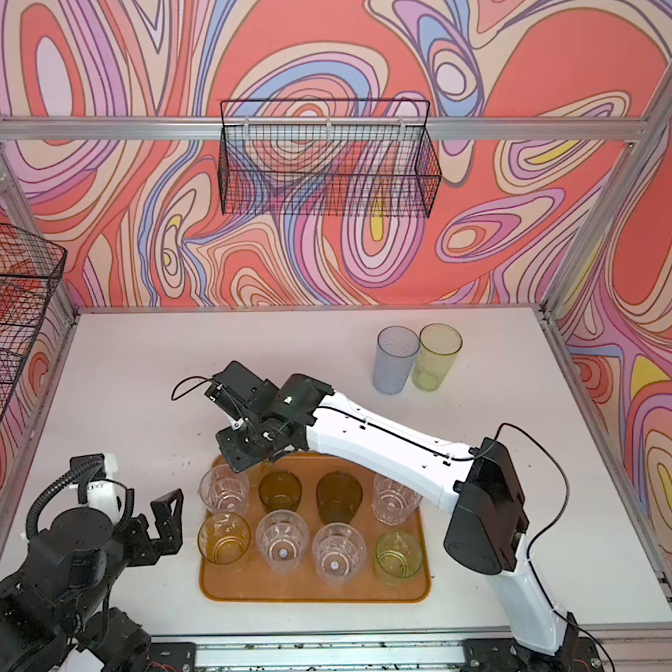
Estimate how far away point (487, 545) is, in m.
0.508
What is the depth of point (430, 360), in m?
0.973
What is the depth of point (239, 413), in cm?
64.0
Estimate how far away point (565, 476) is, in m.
0.547
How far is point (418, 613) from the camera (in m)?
0.810
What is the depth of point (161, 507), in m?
0.598
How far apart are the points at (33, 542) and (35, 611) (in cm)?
7.3
